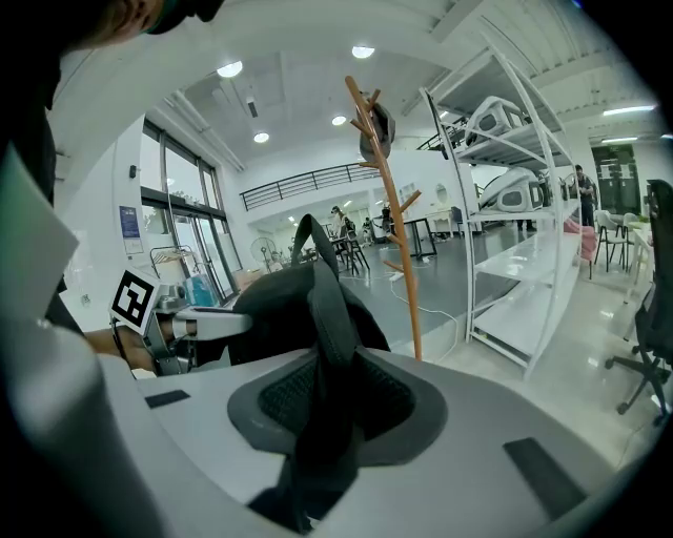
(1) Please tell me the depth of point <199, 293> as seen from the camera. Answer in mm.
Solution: The camera is 1460 millimetres from point <199, 293>.
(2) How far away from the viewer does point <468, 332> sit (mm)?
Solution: Somewhere near 1049 millimetres.
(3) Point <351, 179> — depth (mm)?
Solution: About 5845 millimetres from the camera.
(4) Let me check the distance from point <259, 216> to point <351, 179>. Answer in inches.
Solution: Roughly 155.6 inches in a straight line.
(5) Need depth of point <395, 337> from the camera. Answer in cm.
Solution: Estimated at 112.0 centimetres.
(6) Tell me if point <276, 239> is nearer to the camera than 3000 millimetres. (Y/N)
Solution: N.
